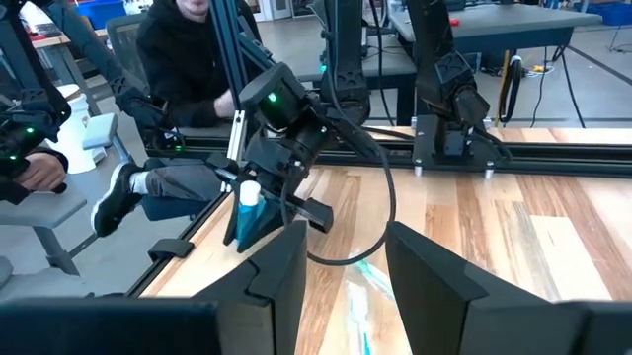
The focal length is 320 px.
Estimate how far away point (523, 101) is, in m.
2.859
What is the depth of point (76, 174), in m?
2.504
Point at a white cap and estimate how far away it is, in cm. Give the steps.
Pixel: (249, 187)
Edge pixels: (249, 180), (249, 205)
Span in the image = 205 - 180 = 25 px
Real span ≈ 2.9 cm
Depth = focal length · real span / span in the image = 320 · 2.9 / 25 = 37.1 cm
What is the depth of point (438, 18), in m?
0.418
